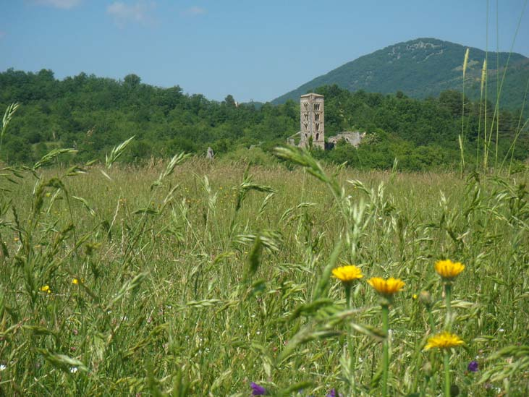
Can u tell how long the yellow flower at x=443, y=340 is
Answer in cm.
4.3 centimeters.
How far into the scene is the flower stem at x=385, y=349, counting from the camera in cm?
88.9 centimeters.
